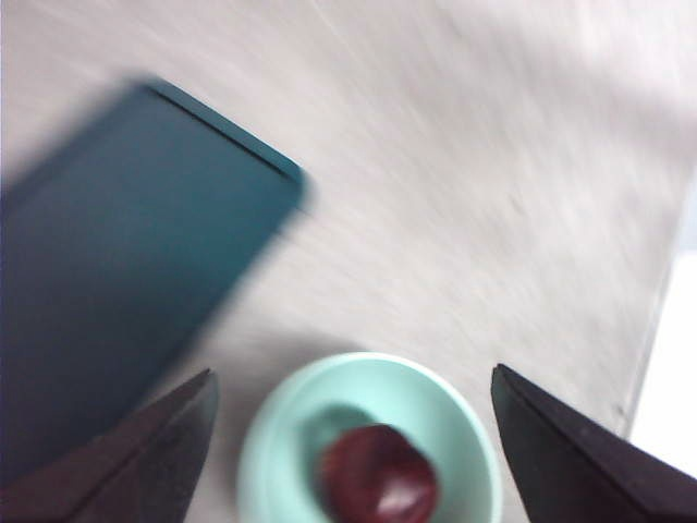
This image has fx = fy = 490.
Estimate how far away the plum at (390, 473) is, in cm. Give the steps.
Physical size ≈ 5.6 cm
Edge pixels: (321, 473), (433, 473)
Size in the image = 433 - 321 = 112 px
Depth = focal length * physical size / size in the image = 490 * 5.6 / 112 = 24.5 cm
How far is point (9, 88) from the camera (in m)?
0.35
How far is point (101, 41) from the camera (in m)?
0.39
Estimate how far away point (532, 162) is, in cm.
41.4
